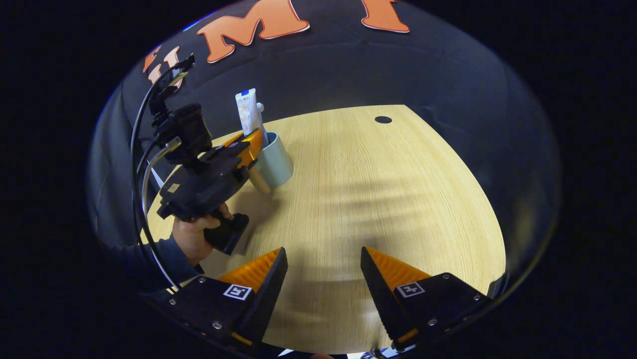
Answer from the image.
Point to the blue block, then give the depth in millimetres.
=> No blue block in view, so I can't say.
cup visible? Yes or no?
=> yes
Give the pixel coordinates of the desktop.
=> (378, 199)
